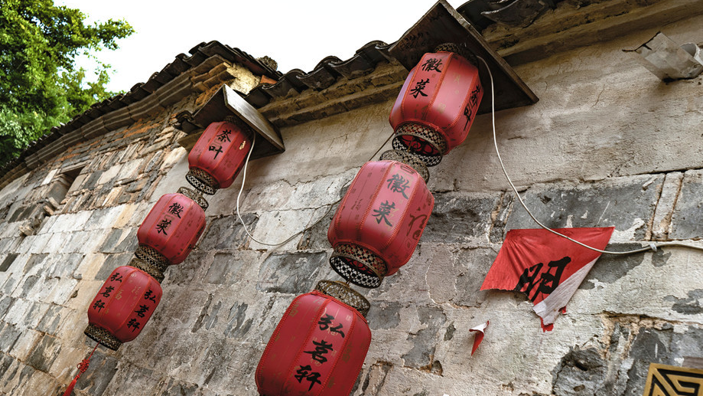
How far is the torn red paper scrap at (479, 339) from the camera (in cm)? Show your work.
Edges: (486, 320), (471, 355)
Real span ≈ 16.3 cm
Apparent span = √((486 - 471)² + (355 - 320)²) = 38 px
Focal length ≈ 490 px
Distance = focal length · real span / apparent span = 490 · 16.3 / 38 = 210.2 cm
